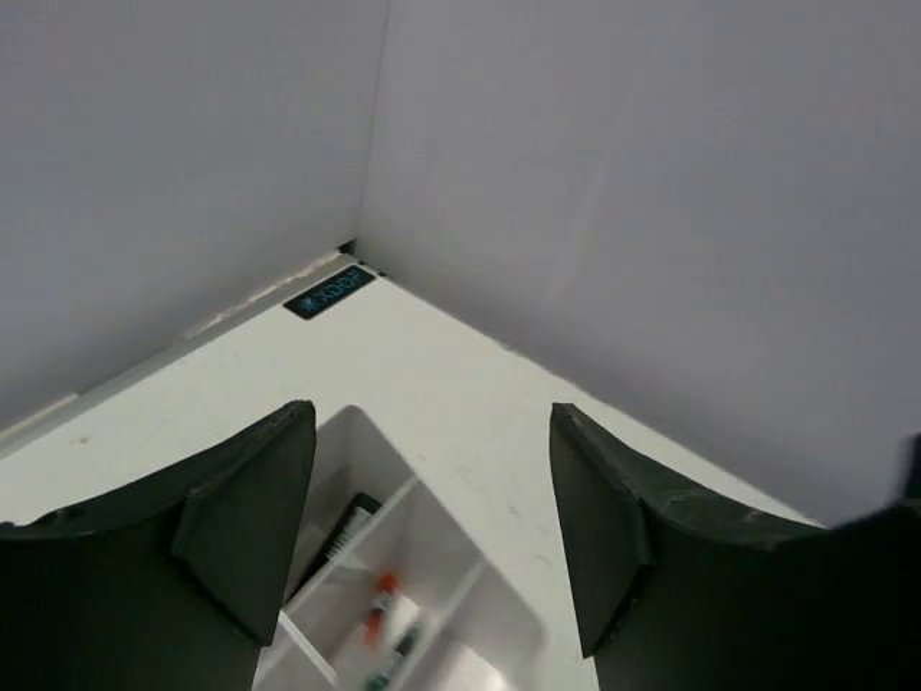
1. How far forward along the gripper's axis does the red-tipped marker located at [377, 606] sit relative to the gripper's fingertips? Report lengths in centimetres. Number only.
1.5
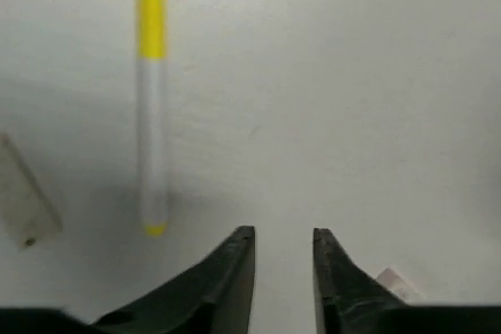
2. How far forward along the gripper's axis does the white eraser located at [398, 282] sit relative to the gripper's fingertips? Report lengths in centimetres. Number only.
7.1
